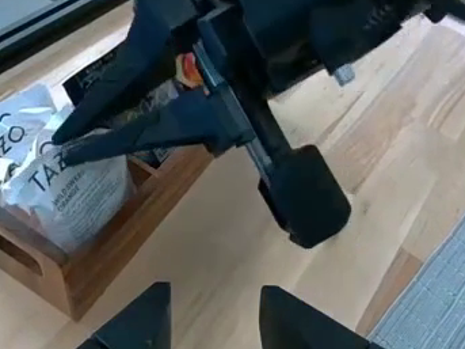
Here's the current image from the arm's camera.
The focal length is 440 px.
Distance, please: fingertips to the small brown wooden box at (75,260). 5.1 inches
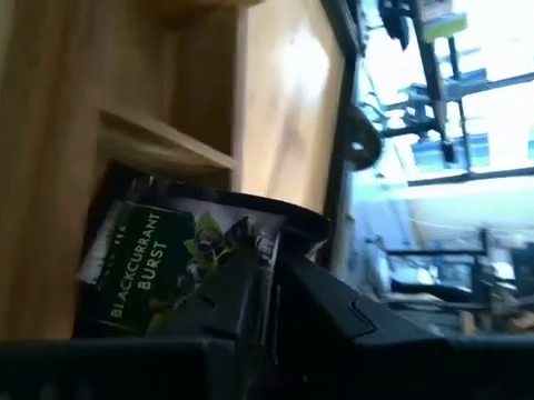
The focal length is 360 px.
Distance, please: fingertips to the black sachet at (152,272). 1.6 inches
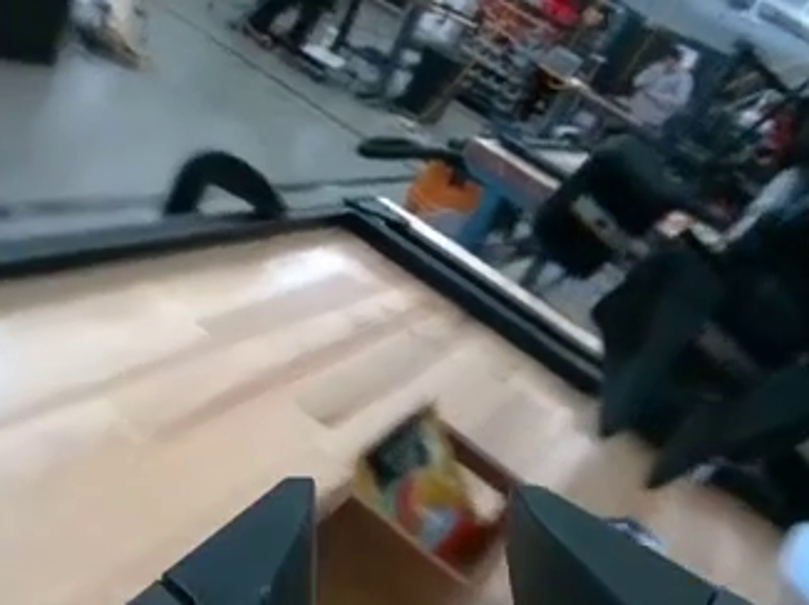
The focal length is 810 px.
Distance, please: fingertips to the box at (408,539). 10.0 inches
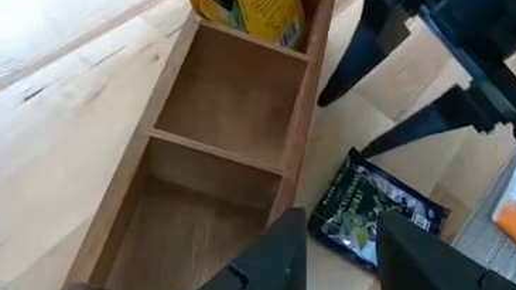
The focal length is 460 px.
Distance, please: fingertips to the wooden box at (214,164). 4.9 inches
